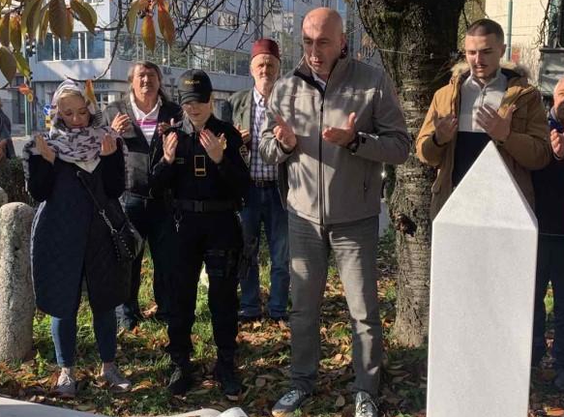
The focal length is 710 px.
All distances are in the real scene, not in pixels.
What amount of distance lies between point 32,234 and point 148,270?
10.3 feet

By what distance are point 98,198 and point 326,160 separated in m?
1.45

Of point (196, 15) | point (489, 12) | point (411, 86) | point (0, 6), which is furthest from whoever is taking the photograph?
point (489, 12)

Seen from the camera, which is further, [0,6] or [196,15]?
[196,15]

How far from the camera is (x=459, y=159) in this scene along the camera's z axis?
4.05 metres

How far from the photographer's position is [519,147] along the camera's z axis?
3730 mm

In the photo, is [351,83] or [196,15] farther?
[196,15]

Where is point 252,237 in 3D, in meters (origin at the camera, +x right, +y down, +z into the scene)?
(-0.23, 0.23, 5.61)

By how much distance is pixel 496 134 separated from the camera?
362 centimetres

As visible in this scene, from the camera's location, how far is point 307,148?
390 cm

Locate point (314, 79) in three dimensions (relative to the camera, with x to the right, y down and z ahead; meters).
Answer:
(0.18, -0.71, 3.94)

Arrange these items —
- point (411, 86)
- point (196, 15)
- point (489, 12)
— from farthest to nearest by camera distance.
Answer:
point (489, 12), point (196, 15), point (411, 86)

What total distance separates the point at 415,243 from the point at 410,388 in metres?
0.97

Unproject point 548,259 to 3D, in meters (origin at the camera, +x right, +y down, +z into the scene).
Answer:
(1.65, 0.32, 4.32)

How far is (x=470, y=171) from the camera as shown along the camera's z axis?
149cm

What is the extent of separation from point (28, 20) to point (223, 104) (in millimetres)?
3833

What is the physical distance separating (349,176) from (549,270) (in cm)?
152

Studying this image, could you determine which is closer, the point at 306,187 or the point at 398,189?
the point at 306,187

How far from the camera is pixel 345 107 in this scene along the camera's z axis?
3863 millimetres

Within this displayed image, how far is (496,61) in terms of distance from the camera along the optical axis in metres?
3.90

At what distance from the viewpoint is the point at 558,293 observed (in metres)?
4.44

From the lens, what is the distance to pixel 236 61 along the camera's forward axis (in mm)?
46472

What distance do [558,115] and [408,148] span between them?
129 centimetres
